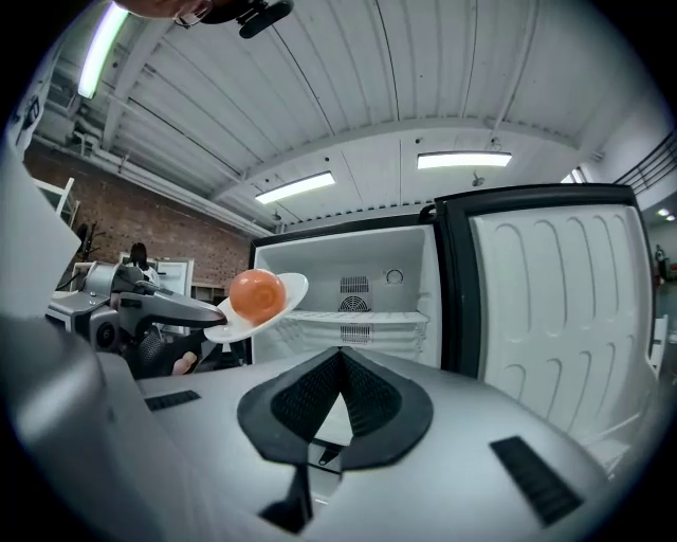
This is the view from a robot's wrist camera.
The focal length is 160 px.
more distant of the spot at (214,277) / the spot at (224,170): the spot at (214,277)
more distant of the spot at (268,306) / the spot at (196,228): the spot at (196,228)
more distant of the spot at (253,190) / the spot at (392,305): the spot at (253,190)
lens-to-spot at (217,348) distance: 1.50 m
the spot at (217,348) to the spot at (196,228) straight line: 2.06 m
